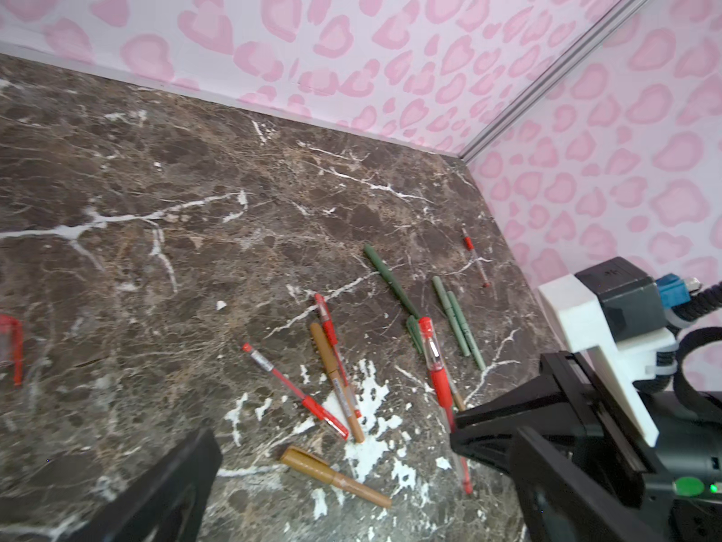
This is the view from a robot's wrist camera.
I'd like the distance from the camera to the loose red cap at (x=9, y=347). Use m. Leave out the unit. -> 0.225
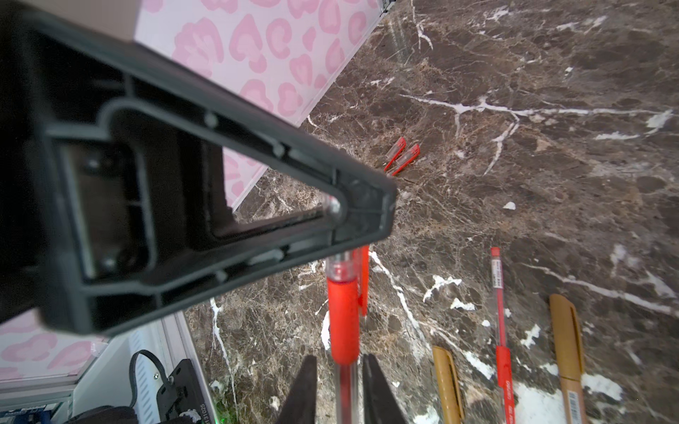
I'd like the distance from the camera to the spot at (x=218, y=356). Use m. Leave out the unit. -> 0.353
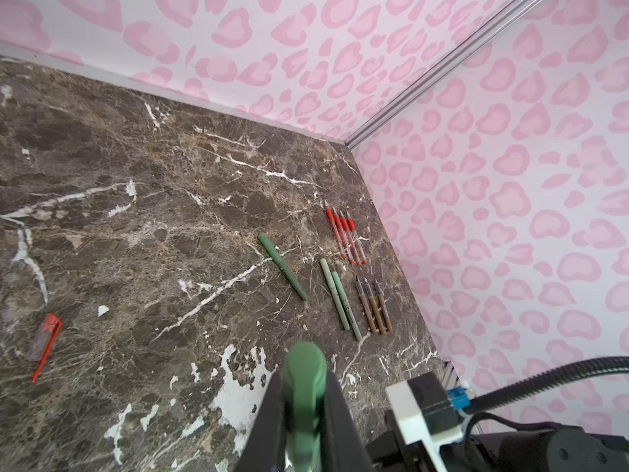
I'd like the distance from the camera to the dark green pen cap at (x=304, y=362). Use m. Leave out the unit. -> 0.076
